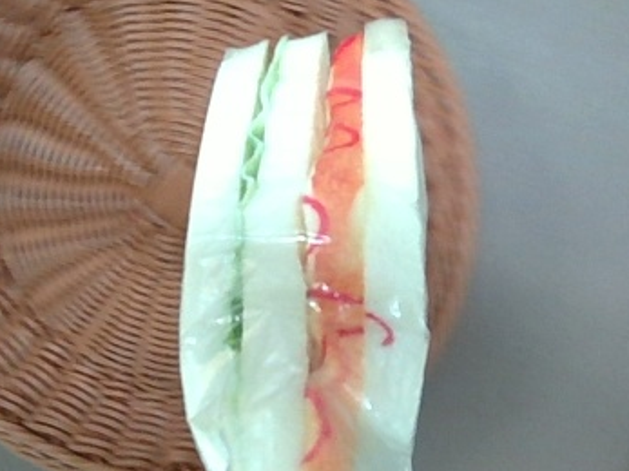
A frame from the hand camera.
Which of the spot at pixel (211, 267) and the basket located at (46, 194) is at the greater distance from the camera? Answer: Probably the basket located at (46, 194).
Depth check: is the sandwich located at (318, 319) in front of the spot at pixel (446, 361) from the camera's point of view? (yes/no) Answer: Yes
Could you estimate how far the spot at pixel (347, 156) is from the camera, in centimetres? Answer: 15cm, roughly.
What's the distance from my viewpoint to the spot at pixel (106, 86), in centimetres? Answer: Its depth is about 37cm.
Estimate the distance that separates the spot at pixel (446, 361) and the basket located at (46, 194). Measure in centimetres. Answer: roughly 23cm
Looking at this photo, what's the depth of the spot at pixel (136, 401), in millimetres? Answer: I'd estimate 385mm.
